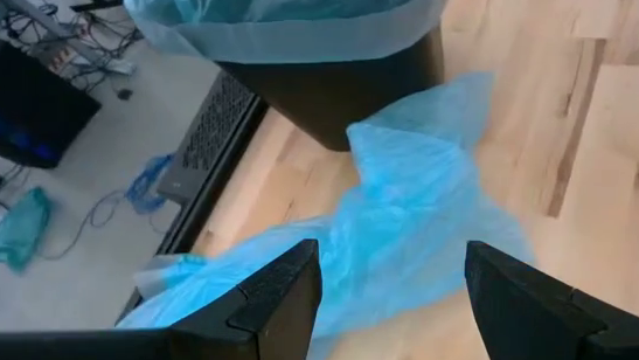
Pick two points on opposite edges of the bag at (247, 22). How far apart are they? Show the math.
Actual size ≈ 19.9 cm
Endpoints: (134, 22), (438, 22)
Apparent size = 438 - 134 = 304 px
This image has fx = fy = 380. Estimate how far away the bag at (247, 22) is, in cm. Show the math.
Distance from the camera = focal length × actual size / apparent size = 380 × 19.9 / 304 = 24.9 cm
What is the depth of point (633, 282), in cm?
28.0
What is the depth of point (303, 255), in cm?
9.4
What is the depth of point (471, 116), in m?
0.330
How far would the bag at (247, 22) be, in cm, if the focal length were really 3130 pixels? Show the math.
Distance from the camera = focal length × actual size / apparent size = 3130 × 19.9 / 304 = 204.9 cm
